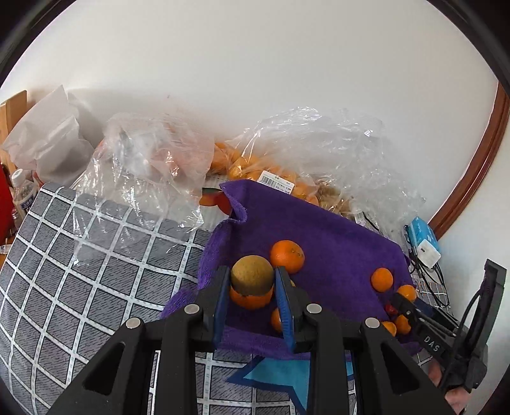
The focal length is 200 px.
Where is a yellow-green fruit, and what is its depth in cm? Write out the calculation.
Position in the image: (252, 275)
Edge pixels: (252, 255), (252, 295)
Size in the image = 295 − 255 = 40 px
True size ≈ 2.4 cm
Depth = focal length × true size / size in the image = 200 × 2.4 / 40 = 12.0 cm
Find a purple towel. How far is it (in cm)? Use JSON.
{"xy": [344, 252], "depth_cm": 28.6}
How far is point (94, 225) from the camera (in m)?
0.174
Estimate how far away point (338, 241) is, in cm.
29.8
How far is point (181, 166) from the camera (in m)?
0.230
